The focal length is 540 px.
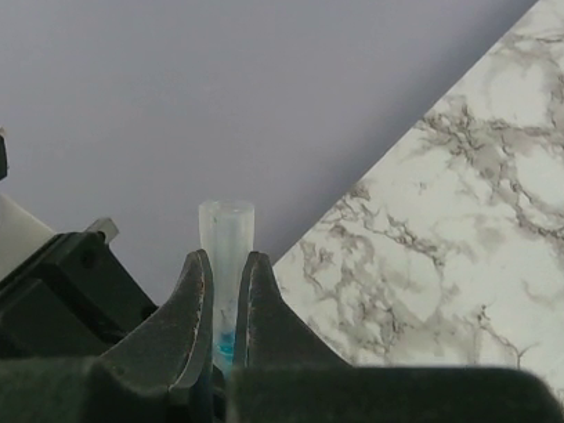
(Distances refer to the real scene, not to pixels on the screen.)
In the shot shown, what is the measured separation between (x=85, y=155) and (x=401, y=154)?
0.365 m

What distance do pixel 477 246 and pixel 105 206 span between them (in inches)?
15.65

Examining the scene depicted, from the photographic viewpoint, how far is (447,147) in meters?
0.613

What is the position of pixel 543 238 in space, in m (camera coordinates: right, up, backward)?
(0.225, -0.023, -0.477)

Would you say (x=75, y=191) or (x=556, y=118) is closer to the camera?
(x=556, y=118)

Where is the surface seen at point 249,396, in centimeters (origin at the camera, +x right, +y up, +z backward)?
(-0.2, -1.2, -3.5)

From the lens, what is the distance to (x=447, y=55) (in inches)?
26.90

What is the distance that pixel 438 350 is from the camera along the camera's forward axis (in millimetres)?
479

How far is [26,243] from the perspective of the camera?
210 mm

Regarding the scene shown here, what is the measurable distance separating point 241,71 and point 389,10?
0.189 metres

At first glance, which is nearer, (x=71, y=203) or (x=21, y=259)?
(x=21, y=259)

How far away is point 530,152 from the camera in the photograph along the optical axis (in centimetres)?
53.9

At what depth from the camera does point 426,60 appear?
677 mm

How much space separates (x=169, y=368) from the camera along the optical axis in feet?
0.245

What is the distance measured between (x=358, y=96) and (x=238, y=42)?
170 millimetres

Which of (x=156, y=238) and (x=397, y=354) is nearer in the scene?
(x=397, y=354)

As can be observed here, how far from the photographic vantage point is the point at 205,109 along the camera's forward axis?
0.602 m

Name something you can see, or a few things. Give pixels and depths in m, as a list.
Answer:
- translucent pen cap (226, 234): 0.146 m
